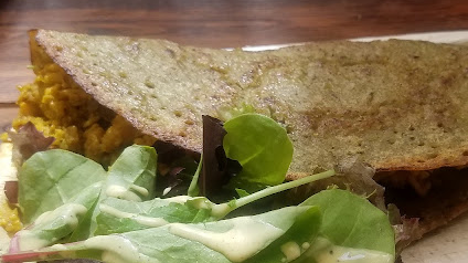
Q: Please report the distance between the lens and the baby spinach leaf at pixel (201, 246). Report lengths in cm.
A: Roughly 33.0 cm
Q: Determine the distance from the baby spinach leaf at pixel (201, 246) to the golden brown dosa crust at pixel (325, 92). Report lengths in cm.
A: Roughly 10.3 cm
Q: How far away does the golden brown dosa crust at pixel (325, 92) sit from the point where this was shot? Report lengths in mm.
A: Roughly 408 mm
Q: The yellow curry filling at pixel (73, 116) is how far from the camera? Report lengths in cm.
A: Roughly 41.0 cm
